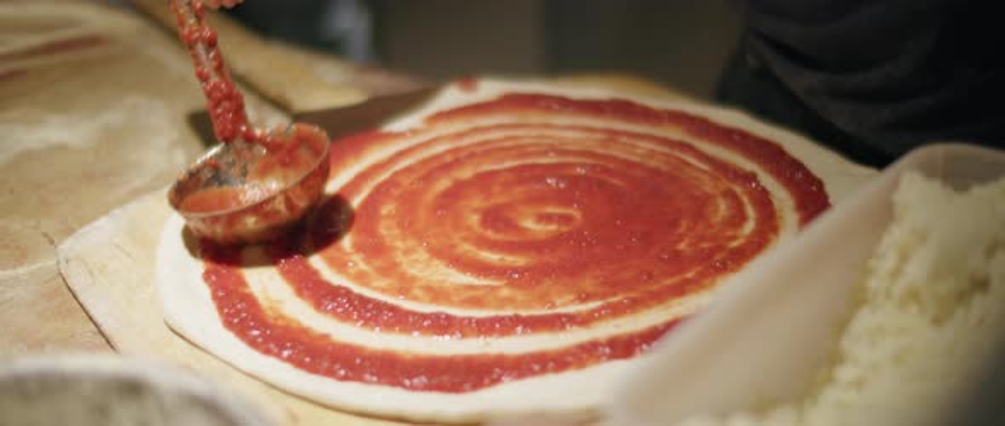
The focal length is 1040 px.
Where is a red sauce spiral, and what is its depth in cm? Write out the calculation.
Location: (520, 237)
Endpoints: (218, 304), (811, 176)
Size in the image = √((811 − 218)² + (304 − 176)²) = 607 px
Actual size ≈ 33.0 cm
Distance from the camera = focal length × actual size / size in the image = 1040 × 33.0 / 607 = 56.5 cm
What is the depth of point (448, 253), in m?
0.552
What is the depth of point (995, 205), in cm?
40.4
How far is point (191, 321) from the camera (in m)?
0.507
